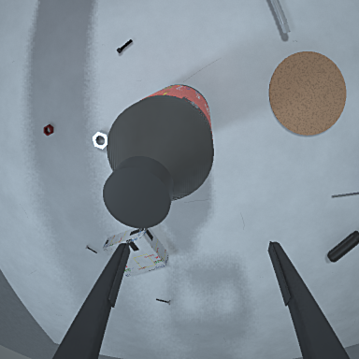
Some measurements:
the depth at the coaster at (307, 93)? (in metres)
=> Depth: 0.237 metres.
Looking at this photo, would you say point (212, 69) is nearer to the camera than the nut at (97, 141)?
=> yep
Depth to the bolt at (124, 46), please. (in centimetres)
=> 23.6 centimetres from the camera.
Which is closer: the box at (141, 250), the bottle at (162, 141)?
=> It looks like the bottle is nearer.
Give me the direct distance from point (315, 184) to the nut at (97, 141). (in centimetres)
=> ~28.8 centimetres
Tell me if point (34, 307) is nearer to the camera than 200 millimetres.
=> nope
